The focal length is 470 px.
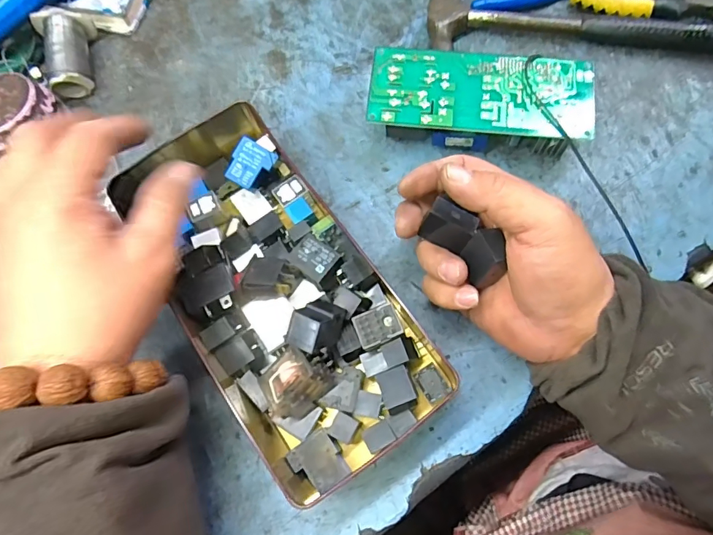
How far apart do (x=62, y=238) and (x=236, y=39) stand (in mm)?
270

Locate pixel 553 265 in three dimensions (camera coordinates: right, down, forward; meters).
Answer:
(0.104, -0.001, 0.238)

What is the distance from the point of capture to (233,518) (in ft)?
0.989

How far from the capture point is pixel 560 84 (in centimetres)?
32.4

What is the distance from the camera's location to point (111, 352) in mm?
229

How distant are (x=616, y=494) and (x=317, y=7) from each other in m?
0.470

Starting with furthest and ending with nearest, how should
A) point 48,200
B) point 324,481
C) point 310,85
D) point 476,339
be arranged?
point 310,85 → point 476,339 → point 324,481 → point 48,200

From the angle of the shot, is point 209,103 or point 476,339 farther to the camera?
point 209,103

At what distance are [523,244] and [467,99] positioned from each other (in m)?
0.138

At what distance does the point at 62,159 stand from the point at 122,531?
0.574 ft

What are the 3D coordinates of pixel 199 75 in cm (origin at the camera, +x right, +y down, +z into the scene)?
(-13.3, -16.4, 41.1)

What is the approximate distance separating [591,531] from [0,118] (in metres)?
0.496

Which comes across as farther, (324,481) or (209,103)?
(209,103)

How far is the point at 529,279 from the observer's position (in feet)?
0.806

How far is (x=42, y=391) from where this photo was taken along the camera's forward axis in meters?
0.204

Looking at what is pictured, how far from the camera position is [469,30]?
1.266 feet

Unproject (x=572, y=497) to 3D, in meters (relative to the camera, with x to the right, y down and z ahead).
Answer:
(0.175, 0.186, 0.365)

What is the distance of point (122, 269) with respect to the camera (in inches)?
9.23

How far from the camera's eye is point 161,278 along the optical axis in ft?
0.820

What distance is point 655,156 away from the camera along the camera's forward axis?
340mm

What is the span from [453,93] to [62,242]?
0.256 metres

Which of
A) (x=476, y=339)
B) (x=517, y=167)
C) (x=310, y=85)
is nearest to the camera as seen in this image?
(x=476, y=339)

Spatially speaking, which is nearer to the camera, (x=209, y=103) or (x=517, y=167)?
(x=517, y=167)
